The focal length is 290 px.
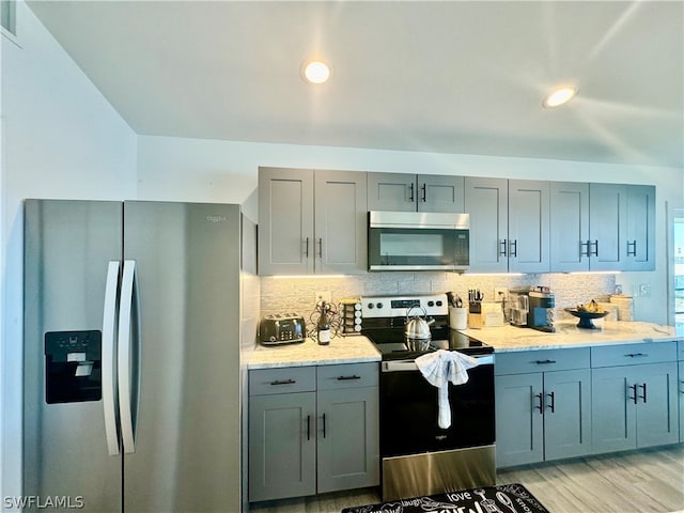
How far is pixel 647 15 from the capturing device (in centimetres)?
119

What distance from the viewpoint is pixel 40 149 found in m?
1.26

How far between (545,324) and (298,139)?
8.49ft

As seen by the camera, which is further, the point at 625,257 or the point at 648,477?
the point at 625,257

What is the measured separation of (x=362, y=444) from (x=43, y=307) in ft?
6.00

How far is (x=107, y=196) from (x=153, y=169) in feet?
1.83

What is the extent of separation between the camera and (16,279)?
121 cm

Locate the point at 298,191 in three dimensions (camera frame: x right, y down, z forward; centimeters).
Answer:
(-32, -48, 210)

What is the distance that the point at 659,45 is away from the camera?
135cm

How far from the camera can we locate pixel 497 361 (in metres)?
1.99

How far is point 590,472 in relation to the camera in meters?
2.07

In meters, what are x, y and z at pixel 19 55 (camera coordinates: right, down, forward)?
(-1.31, -0.82, 1.16)

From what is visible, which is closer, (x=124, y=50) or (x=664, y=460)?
(x=124, y=50)

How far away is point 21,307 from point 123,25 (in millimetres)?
1289

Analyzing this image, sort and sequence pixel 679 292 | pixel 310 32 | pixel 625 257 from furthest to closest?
pixel 679 292, pixel 625 257, pixel 310 32

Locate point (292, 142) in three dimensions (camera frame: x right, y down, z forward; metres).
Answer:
(-0.41, -0.94, 2.36)

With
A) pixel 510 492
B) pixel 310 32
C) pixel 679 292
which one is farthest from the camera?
pixel 679 292

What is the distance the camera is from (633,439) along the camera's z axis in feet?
7.13

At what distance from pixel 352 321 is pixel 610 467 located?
219cm

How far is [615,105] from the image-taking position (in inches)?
72.7

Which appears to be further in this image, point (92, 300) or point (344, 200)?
point (344, 200)

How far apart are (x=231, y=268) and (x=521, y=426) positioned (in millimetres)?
2240

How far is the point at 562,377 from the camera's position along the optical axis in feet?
6.84
